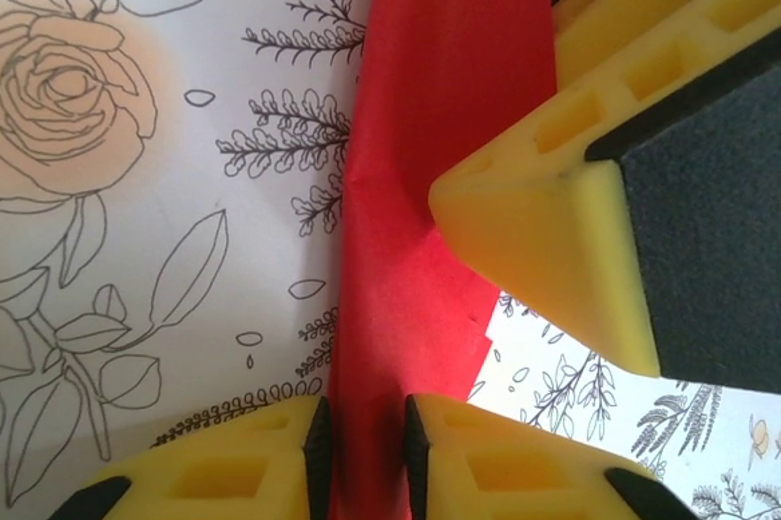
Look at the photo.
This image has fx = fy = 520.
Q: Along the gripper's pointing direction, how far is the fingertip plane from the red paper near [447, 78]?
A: 3.4 centimetres along the approach axis.
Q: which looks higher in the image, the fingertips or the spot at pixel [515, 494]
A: The fingertips are higher in the image.
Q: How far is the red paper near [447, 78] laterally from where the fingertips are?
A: My estimate is 1.5 centimetres right.
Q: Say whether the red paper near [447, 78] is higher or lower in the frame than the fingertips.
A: In the frame, the red paper near [447, 78] appears higher than the fingertips.
